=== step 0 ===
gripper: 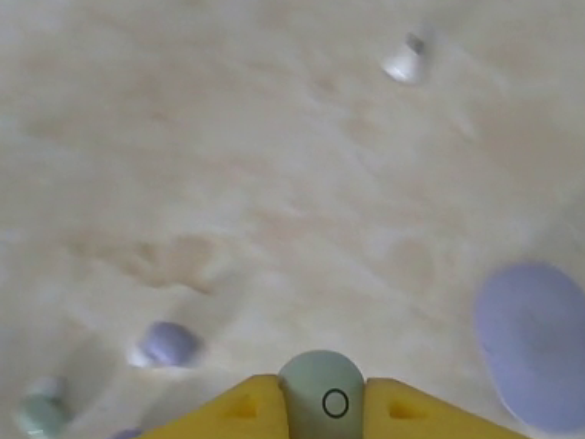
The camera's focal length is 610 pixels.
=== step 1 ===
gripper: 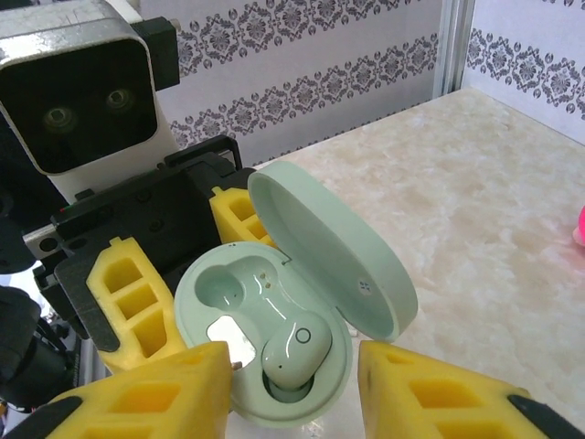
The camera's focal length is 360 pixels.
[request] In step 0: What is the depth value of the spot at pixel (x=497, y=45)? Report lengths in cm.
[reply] It's about 27.0cm away.
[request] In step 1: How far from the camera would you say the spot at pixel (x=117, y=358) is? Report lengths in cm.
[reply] 10.0cm.
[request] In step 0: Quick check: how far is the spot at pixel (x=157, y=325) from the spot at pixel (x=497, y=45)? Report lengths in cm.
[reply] Approximately 19.7cm.
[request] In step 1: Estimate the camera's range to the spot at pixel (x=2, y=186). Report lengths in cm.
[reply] Roughly 19.8cm from the viewpoint.
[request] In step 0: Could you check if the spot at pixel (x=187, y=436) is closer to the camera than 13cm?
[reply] yep
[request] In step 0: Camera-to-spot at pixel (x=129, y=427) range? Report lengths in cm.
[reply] Roughly 26.4cm from the viewpoint.
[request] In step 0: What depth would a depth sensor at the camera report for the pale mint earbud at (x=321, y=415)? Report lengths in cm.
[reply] The pale mint earbud at (x=321, y=415) sits about 8.7cm away.
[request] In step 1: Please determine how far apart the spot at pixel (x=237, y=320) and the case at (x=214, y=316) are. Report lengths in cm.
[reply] Estimated: 0.7cm.
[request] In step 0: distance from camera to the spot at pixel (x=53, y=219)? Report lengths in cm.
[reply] The depth is 30.7cm.
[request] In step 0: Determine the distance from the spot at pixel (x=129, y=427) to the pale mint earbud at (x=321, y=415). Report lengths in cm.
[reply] That's roughly 20.2cm.
